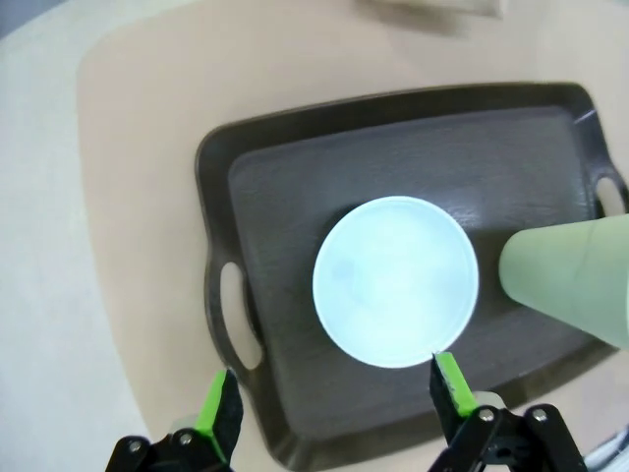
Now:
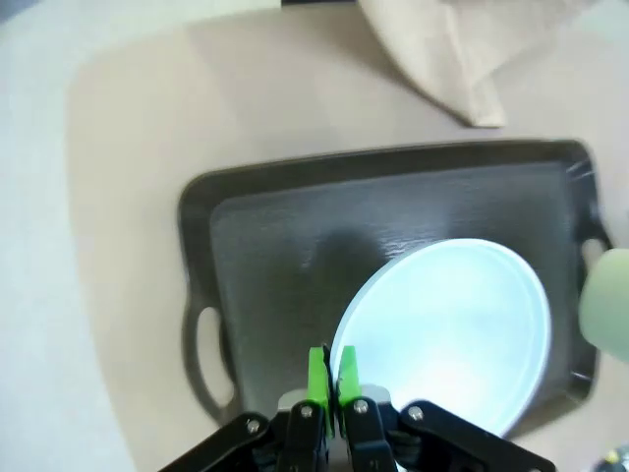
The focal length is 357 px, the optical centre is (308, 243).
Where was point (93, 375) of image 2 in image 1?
[113, 345]
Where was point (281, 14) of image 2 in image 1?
out of view
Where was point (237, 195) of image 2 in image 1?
[253, 148]
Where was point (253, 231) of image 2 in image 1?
[271, 182]
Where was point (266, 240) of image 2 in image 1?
[285, 190]
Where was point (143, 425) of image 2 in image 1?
[167, 396]
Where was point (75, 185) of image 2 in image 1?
[90, 152]
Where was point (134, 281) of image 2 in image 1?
[153, 241]
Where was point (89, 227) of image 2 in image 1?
[106, 192]
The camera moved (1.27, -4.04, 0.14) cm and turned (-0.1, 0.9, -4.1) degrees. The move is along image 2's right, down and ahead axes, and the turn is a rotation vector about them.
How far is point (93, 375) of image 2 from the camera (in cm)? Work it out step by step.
In image 1: (113, 345)
Lens distortion: too large to triangulate
Estimated depth ≈ 25.3 cm
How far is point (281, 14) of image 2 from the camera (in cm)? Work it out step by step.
In image 1: out of view, so can't triangulate
Estimated depth ≈ 26.3 cm
